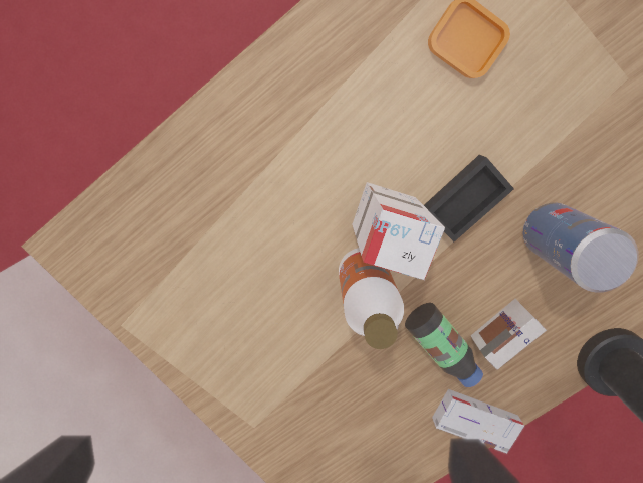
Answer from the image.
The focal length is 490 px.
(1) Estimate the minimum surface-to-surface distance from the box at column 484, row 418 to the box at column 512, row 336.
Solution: 3in.
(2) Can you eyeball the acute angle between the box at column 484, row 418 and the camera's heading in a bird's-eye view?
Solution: 64 deg.
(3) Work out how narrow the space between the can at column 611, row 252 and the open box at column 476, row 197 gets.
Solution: 2in.
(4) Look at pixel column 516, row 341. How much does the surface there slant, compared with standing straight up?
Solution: 89 deg.
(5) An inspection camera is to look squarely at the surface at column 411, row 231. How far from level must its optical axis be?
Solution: 90 deg.
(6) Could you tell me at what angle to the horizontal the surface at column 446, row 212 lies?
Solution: 0 deg.
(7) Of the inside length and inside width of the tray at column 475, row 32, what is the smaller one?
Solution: 2in.
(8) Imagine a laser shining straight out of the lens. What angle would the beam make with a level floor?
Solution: 73 deg.
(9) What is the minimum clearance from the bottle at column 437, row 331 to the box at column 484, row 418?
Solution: 1in.
